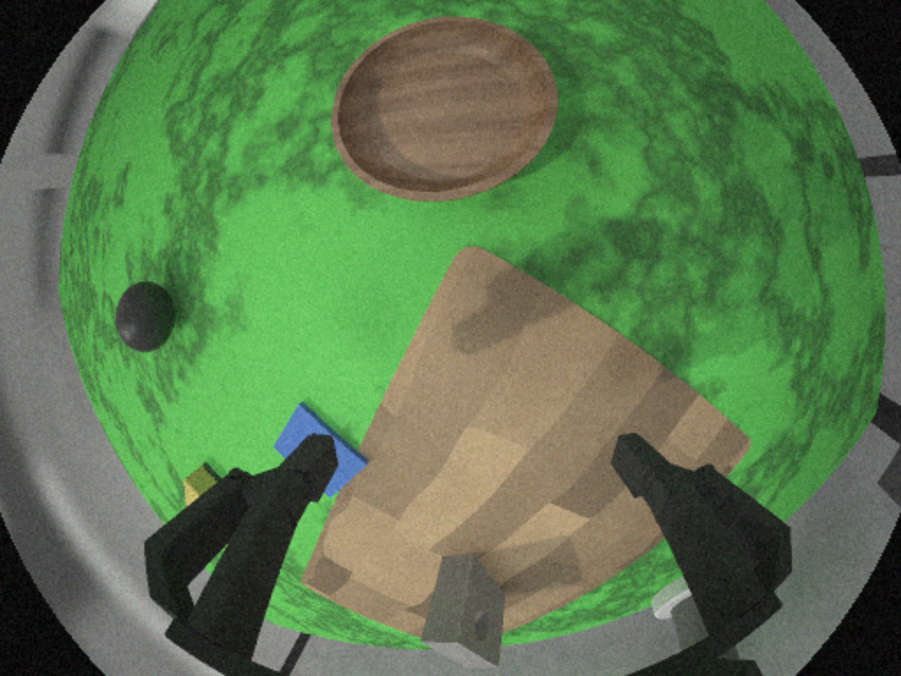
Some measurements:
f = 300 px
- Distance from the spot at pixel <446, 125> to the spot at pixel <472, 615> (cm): 28.0
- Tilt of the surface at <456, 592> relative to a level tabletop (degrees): 90
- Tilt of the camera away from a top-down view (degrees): 18
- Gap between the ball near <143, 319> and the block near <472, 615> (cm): 27.3
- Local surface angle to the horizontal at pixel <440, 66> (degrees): 0
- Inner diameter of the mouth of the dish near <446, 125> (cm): 8.9
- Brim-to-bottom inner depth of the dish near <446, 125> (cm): 1.7
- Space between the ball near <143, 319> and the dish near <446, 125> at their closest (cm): 18.0
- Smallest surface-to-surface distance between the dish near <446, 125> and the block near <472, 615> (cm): 22.4
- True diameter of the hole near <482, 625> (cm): 2.8
